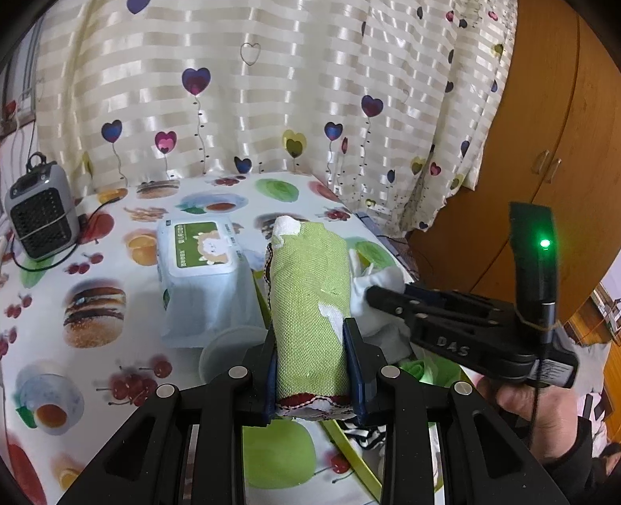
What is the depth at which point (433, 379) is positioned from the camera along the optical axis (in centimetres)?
16.6

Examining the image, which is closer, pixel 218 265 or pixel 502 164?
pixel 218 265

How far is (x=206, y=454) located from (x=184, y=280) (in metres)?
0.162

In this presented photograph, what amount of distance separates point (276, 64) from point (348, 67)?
0.158 meters

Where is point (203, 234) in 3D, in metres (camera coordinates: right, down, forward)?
(-0.109, -0.019, 0.231)

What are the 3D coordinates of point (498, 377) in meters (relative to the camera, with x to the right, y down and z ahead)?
(0.104, 0.067, 0.090)

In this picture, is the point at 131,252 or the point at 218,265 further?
the point at 131,252

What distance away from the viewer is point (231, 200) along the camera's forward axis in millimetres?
420

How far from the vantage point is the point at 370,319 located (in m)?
0.206

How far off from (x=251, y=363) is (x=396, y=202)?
86.5cm

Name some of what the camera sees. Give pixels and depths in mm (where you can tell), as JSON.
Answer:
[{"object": "white sock", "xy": [387, 277], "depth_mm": 204}, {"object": "bench", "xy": [47, 310]}, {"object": "box", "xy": [351, 456], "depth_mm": 140}, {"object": "small heater", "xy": [39, 224]}, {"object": "rolled green cloth", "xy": [310, 305], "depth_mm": 102}]

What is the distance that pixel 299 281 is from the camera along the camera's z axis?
0.357 ft

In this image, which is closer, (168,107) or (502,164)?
(168,107)

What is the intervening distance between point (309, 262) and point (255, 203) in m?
0.333

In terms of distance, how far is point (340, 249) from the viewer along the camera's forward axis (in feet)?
0.468

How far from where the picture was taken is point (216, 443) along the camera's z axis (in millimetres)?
44

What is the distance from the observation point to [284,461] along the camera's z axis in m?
0.103

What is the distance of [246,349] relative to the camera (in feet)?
0.531
